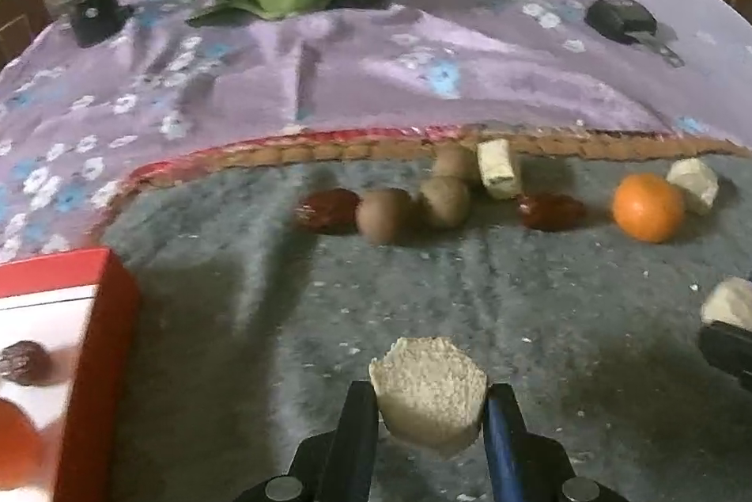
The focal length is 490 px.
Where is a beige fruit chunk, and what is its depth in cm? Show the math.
Pixel: (428, 398)
Edges: (372, 385), (484, 403)
Span in the image = sqrt((484 - 372)^2 + (403 - 385)^2) = 113 px
Physical span ≈ 2.7 cm
Distance = focal length * physical span / span in the image = 490 * 2.7 / 113 = 11.7 cm
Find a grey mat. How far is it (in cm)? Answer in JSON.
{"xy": [243, 336], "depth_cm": 17.6}
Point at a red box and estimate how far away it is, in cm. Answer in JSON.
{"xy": [119, 312], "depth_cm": 16.5}
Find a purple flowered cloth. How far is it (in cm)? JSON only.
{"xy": [353, 65], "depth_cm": 30.0}
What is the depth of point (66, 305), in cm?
17.8
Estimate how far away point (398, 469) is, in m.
0.15
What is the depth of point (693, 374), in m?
0.17
